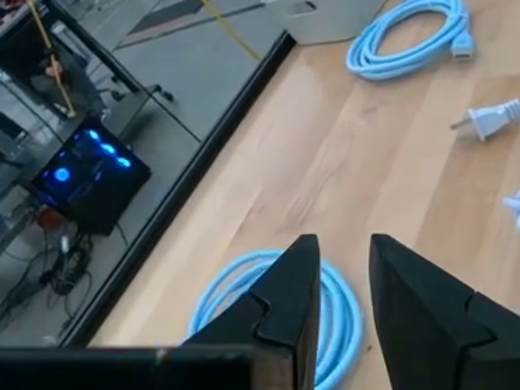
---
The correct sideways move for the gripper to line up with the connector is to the right.
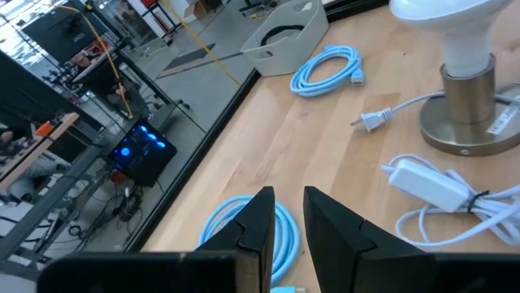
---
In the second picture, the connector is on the right.
